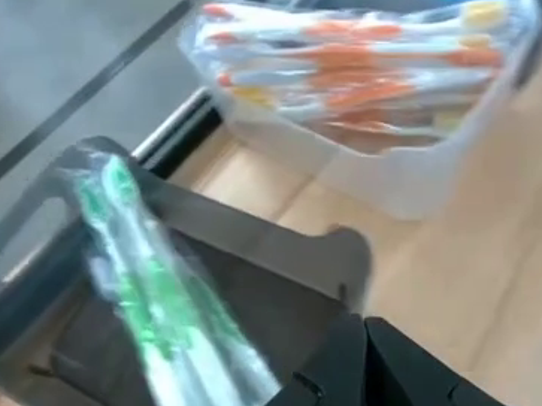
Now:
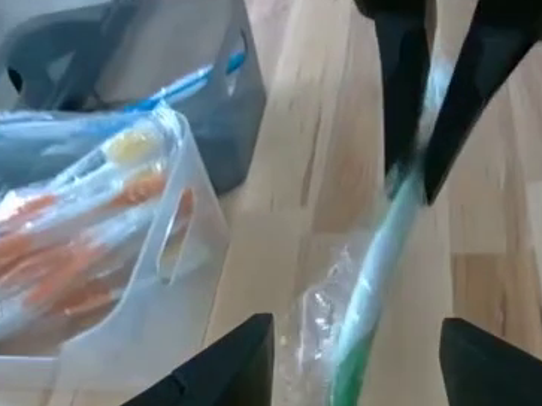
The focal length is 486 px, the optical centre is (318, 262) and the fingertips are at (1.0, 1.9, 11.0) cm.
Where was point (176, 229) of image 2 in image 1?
[468, 99]
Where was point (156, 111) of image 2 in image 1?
out of view
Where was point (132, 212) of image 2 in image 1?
[453, 70]
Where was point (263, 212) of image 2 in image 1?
[531, 117]
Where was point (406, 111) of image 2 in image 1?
out of view
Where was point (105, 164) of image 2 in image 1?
[451, 21]
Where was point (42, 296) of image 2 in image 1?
[342, 103]
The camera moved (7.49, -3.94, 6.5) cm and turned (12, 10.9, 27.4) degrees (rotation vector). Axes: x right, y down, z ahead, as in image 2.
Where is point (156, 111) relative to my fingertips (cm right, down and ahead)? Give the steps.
Same point in image 1: out of view, so can't triangulate
Depth by eye ~ 25.7 cm
Right of the camera ~ -8.7 cm
Down from the camera ~ -8.1 cm
Offset = (right, down, depth) - fingertips = (-8.7, -8.1, 25.7) - (1.0, 1.9, 11.0) = (-9.7, -10.0, 14.7) cm
If I closed now, would that point be between the fingertips? no
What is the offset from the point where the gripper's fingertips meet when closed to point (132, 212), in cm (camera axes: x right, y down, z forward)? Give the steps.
Same point in image 1: (453, 70)
Lens distortion: small
With the camera's turn undone = (453, 70) rotated by (-12, -10.9, -27.4) degrees = (284, 163)
Shift in x = 284 - 132 = 152 px
Pixels from centre = 284 - 318 = -34 px
Depth = (focal length * move right - pixels from centre * move ahead) / shift = (486 * 7.49 - (-34) * 6.5) / 152 = (3640.14 - (-221)) / 152 = 3861.14 / 152 = 25.4 cm
Right of the camera = (x - centre x) * depth / focal length = (132 - 318) * 25.4 / 486 = -9.7 cm
Down from the camera = (y - centre y) * depth / focal length = (212 - 262) * 25.4 / 486 = -2.6 cm
Offset = (right, down, depth) - fingertips = (-9.7, -2.6, 25.4) - (1.0, 1.9, 11.0) = (-10.7, -4.5, 14.4) cm
If I closed now, would that point be between the fingertips? no
